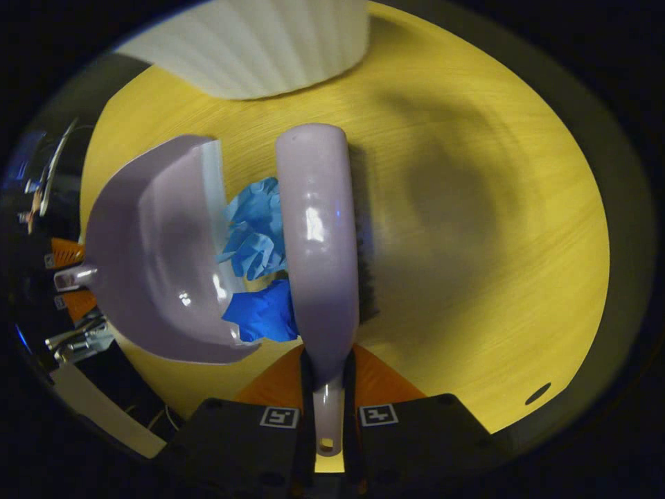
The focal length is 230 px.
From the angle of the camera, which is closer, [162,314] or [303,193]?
[303,193]

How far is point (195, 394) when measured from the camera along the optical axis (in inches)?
8.86

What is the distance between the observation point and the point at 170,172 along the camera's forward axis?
7.20 inches

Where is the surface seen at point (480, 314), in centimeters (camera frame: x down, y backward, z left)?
(6.3, -15.4, -12.9)

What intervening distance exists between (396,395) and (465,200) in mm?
150

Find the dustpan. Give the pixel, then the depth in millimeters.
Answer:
(152, 256), 201 millimeters

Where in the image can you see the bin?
(263, 41)

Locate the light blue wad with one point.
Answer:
[257,231]

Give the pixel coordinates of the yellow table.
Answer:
(485, 242)

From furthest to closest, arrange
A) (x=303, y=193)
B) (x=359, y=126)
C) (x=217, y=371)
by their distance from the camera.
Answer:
(x=217, y=371) > (x=359, y=126) > (x=303, y=193)

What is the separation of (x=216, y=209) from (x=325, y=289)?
144mm

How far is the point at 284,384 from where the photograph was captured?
0.277ft

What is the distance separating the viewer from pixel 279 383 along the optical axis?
8.5 cm

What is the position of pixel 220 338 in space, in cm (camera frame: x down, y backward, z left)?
(10.7, -19.7, 11.8)

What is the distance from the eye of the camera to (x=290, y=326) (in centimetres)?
12.5

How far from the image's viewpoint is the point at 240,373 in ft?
0.645

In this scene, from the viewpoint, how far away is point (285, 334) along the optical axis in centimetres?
12.4

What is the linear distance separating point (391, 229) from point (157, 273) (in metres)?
0.257

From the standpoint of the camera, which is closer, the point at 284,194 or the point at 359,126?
the point at 284,194

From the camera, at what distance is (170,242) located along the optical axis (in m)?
0.194

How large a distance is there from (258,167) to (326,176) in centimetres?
10.4

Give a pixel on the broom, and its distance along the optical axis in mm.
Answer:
(318, 235), 95 mm
